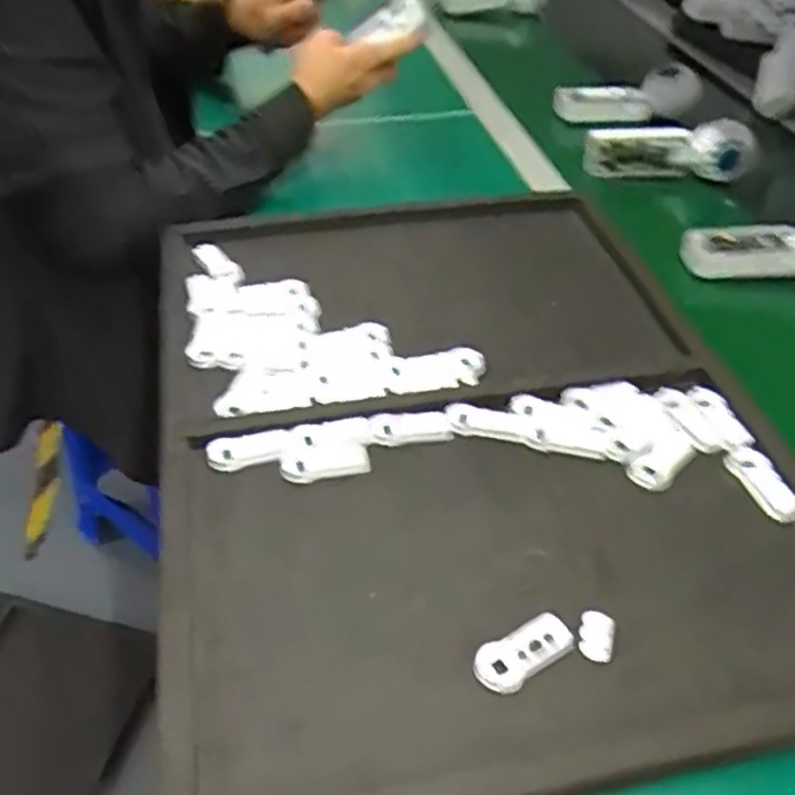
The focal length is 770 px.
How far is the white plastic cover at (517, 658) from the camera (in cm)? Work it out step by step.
Edges: (480, 683), (562, 621)
Actual span: about 5.8 cm
Span in pixels = sqrt((562 - 480)^2 + (683 - 621)^2) = 103 px
Distance from the camera = focal length * actual span / span in pixels = 770 * 5.8 / 103 = 43.4 cm
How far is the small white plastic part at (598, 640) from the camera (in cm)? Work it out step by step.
Edges: (596, 610), (596, 663)
Actual span: about 3.0 cm
Span in pixels = 663 - 610 = 53 px
Distance from the camera = focal length * actual span / span in pixels = 770 * 3.0 / 53 = 43.6 cm
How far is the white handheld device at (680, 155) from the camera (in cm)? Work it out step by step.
Edges: (583, 151), (759, 151)
Actual span: about 19.8 cm
Span in pixels = 759 - 583 = 176 px
Distance from the camera = focal length * actual span / span in pixels = 770 * 19.8 / 176 = 86.6 cm
